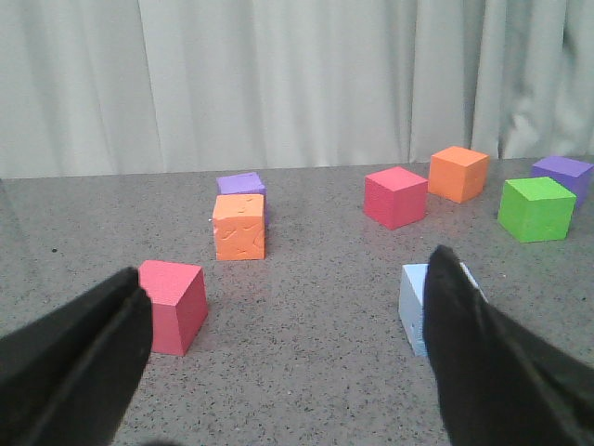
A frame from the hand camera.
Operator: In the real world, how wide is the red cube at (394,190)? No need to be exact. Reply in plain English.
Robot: 8 centimetres, roughly.
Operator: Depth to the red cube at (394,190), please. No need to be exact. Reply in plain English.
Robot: The red cube at (394,190) sits about 59 centimetres away.
